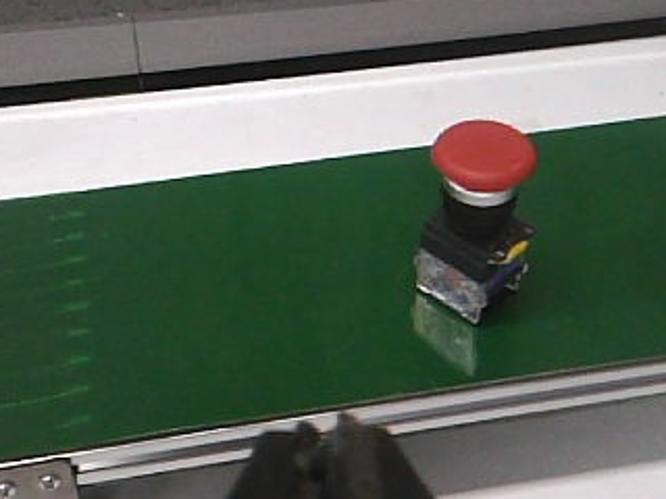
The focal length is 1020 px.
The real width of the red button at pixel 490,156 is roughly 1.5 inches.
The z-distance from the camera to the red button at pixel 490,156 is 15.3 inches.
